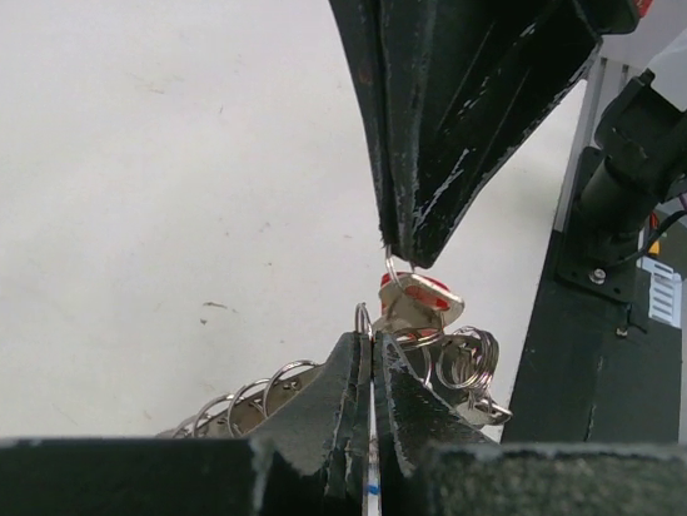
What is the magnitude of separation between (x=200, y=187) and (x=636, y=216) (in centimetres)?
38.9

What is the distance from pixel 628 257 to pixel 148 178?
1.441ft

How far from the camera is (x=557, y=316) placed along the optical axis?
17.64 inches

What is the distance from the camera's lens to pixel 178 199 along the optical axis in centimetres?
48.4

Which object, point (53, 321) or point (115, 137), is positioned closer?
point (53, 321)

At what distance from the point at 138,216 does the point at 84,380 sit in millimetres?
150

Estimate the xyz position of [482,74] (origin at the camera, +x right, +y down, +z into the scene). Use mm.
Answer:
(38, -50, 149)

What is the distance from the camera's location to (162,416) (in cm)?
36.5

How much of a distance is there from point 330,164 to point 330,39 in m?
0.208

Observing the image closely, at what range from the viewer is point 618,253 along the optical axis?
1.599ft

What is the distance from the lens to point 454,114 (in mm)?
149

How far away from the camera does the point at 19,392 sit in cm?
36.5

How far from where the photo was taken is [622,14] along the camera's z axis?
14.2cm

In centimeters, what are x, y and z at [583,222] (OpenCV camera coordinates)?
(22.5, -3.3, 49.6)

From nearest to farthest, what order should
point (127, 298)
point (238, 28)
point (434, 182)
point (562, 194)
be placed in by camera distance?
1. point (434, 182)
2. point (127, 298)
3. point (562, 194)
4. point (238, 28)

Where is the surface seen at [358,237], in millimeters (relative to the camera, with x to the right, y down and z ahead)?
(14, -18, 479)

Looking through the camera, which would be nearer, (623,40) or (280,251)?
(280,251)

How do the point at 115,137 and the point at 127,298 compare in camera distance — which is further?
the point at 115,137

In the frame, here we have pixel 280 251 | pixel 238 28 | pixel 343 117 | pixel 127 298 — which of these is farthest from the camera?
pixel 238 28

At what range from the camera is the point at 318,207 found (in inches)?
19.55

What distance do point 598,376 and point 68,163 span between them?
48.4cm

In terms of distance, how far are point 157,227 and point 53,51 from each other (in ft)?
0.869

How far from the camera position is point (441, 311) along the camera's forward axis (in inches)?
7.11
